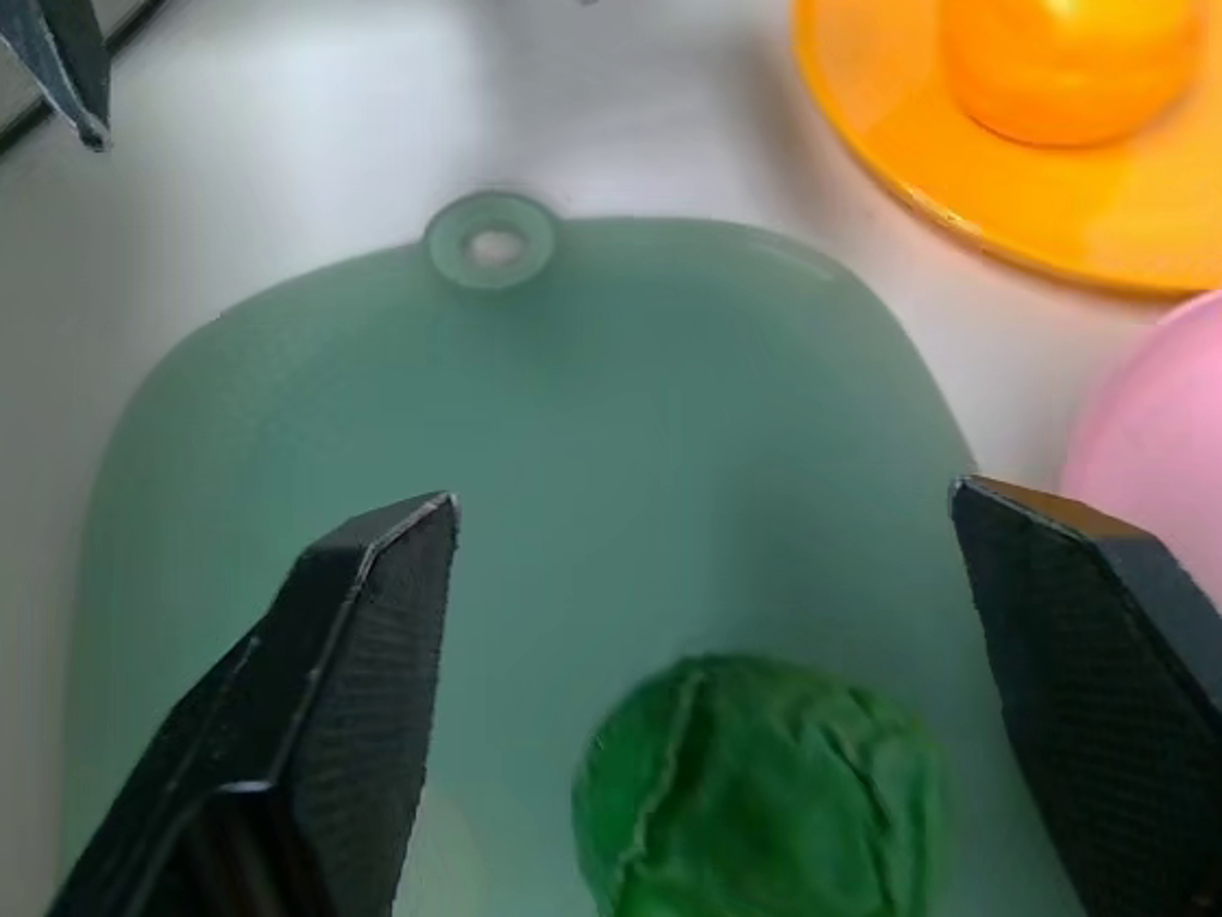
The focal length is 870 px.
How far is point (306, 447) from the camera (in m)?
0.205
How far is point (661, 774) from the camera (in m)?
0.135
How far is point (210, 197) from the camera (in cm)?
24.0
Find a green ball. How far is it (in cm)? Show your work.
Position in the image: (763, 796)
Edges: (571, 802), (944, 802)
Size in the image = 944 - 571 = 373 px
True size ≈ 6.2 cm
Depth = focal length * true size / size in the image = 870 * 6.2 / 373 = 14.5 cm
